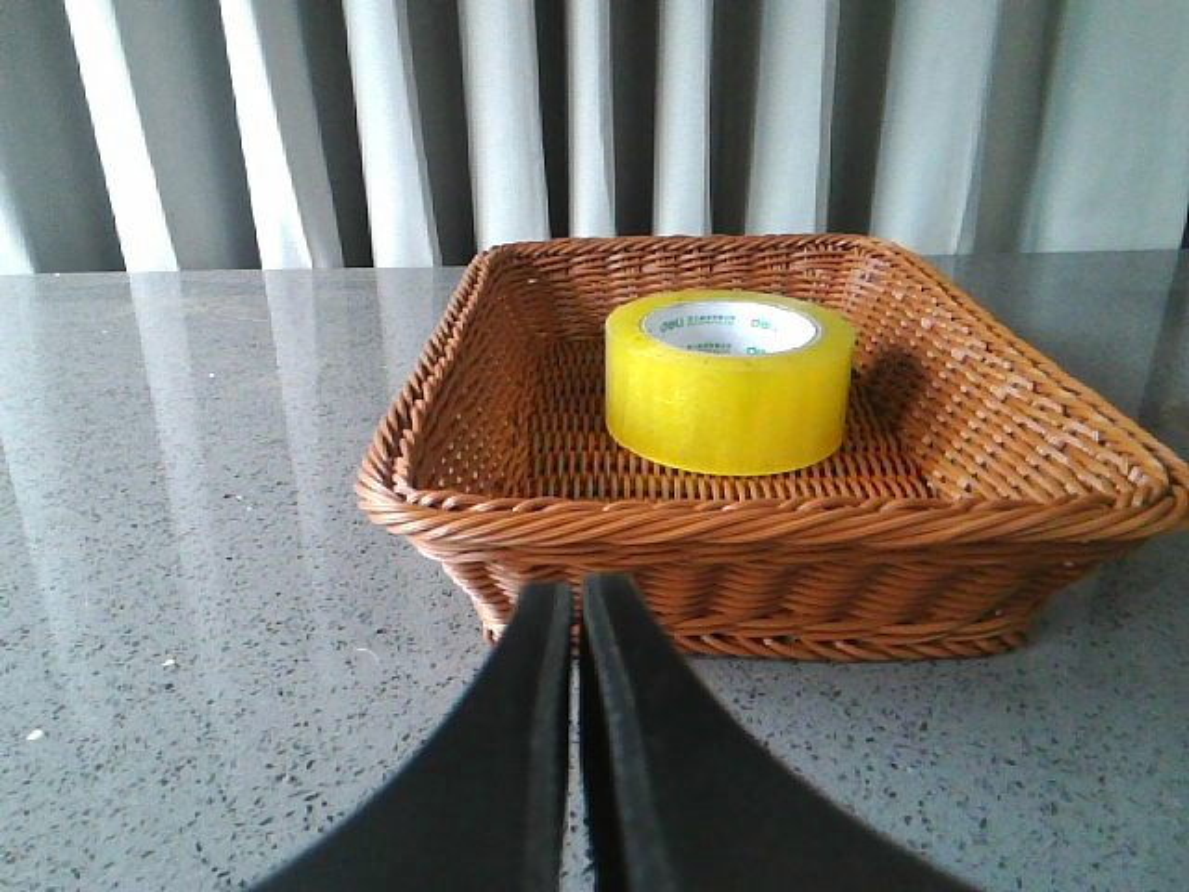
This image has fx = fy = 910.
> How wide is the tape at (729, 381) where the fingers would close on it (m)? Digits only.
0.106
> How much distance separates the camera from the brown basket at (985, 478) (m)? Digits only.
0.343
